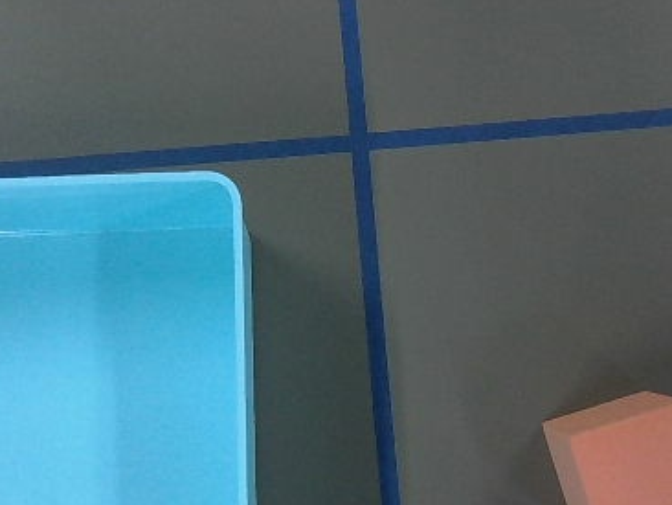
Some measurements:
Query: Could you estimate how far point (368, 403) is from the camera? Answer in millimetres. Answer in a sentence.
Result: The distance between the lens and point (368, 403) is 468 mm.
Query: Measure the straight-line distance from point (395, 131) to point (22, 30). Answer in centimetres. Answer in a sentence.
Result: Between point (395, 131) and point (22, 30), the distance is 22.1 cm.
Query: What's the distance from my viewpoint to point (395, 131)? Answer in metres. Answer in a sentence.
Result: The camera is separated from point (395, 131) by 0.483 m.
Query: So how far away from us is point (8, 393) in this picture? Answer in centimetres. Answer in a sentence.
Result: The depth of point (8, 393) is 47.0 cm.
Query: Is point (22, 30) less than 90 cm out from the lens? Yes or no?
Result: Yes.
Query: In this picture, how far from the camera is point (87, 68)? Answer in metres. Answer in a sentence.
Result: Along the camera's viewing axis, point (87, 68) is 0.490 m out.
